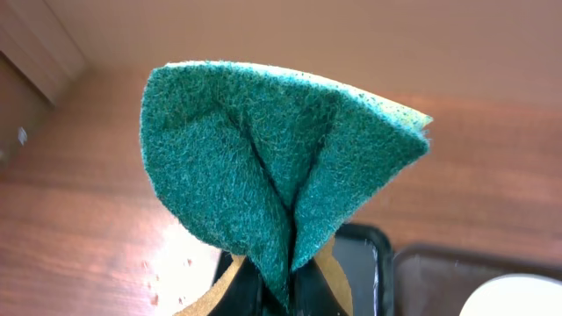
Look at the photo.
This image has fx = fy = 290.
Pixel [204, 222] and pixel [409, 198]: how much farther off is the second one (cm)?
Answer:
30.9 cm more distance.
